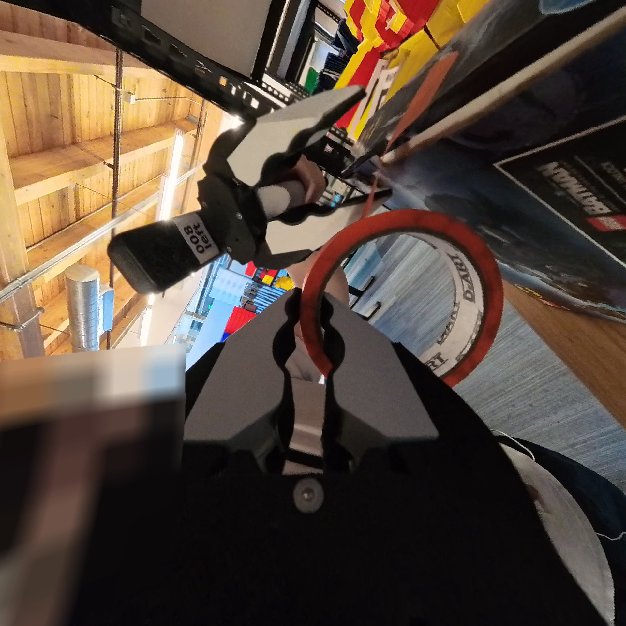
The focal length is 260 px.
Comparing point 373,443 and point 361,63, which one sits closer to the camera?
point 373,443

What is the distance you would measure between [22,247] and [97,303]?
1.01m

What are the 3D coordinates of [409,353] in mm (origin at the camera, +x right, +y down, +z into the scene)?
(33, 14, 89)

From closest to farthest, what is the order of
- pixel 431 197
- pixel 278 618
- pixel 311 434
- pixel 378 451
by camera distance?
1. pixel 278 618
2. pixel 378 451
3. pixel 431 197
4. pixel 311 434

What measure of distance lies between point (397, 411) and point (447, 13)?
1.08 meters

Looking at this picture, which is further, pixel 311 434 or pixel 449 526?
pixel 311 434

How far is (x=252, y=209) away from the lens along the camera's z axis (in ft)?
0.68

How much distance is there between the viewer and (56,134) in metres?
2.47

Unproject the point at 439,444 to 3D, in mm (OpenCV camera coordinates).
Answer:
(30, 32, 63)

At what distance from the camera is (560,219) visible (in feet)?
0.38

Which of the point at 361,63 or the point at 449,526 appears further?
the point at 361,63

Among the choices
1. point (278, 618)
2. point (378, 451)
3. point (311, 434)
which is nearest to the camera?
point (278, 618)

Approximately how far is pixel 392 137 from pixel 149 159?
5.45 metres

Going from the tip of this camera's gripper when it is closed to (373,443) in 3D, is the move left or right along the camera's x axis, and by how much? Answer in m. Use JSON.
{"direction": "right", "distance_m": 0.016}

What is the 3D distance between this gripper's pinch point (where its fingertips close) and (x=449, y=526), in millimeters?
121

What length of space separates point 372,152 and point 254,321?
0.12m

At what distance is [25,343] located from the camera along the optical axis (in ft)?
7.39

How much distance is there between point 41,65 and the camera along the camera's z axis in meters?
1.80

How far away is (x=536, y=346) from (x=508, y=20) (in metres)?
1.71

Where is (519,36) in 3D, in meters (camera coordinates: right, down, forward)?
(0.052, -0.070, 0.067)

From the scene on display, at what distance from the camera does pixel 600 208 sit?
9.8 cm

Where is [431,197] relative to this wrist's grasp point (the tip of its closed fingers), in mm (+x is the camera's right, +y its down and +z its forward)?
(73, -56, 4)

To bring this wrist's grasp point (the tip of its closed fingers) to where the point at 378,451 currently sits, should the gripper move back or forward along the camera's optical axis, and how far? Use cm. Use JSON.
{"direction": "back", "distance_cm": 9.2}

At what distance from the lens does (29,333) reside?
2254mm

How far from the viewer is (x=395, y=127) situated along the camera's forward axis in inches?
4.92

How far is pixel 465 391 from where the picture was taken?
1.62 m

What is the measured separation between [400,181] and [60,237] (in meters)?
4.04
